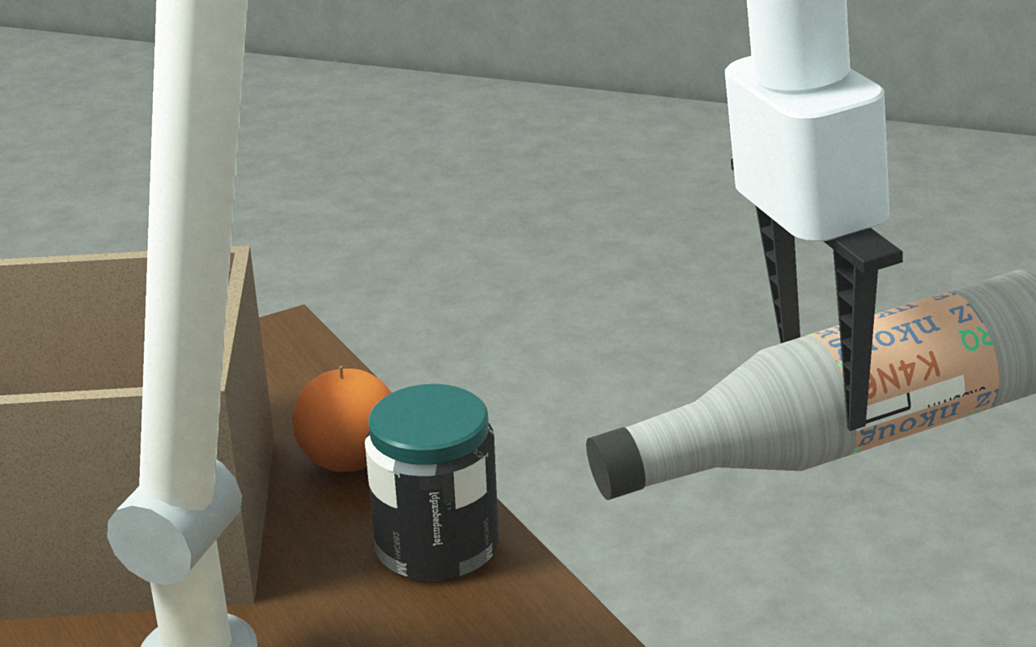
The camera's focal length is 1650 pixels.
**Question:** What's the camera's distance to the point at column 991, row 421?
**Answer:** Estimated at 113.6 inches.

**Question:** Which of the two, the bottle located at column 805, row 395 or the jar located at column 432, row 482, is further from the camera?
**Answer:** That would be the jar.

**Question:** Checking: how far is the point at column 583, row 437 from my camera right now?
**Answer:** It's about 113.5 inches away.

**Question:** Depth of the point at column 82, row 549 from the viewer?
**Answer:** Depth: 42.7 inches.

